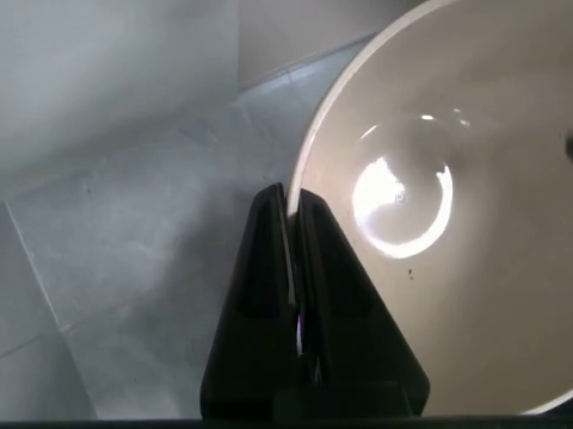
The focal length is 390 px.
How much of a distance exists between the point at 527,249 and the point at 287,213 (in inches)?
4.61

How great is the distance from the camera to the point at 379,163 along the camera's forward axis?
0.161m

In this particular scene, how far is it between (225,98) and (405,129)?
454mm

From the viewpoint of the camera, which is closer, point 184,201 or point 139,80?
point 139,80

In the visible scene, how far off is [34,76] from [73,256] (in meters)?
0.427

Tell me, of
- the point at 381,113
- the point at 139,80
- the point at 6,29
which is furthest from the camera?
the point at 139,80

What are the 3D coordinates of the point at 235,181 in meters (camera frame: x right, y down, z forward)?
(-0.092, -0.059, 0.698)

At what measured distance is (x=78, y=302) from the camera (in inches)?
25.66

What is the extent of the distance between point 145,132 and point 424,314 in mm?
495

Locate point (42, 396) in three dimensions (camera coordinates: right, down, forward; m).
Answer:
(-0.354, 0.264, 0.534)

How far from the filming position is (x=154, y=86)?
0.426 metres

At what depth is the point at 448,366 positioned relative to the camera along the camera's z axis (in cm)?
15.0

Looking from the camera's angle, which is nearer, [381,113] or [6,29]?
[381,113]

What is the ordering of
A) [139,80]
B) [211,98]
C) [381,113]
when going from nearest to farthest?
[381,113]
[139,80]
[211,98]

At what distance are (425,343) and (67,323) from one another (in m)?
0.672

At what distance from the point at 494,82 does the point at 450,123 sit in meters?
0.021

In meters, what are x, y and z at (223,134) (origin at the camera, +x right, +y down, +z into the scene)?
(-0.113, -0.145, 0.697)

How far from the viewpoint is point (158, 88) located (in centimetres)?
43.2

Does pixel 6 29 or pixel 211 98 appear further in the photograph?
pixel 211 98

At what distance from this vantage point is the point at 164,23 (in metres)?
0.324

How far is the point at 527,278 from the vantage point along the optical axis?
0.538ft

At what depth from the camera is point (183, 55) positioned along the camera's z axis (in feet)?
1.285

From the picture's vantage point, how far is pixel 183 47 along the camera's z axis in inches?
14.83
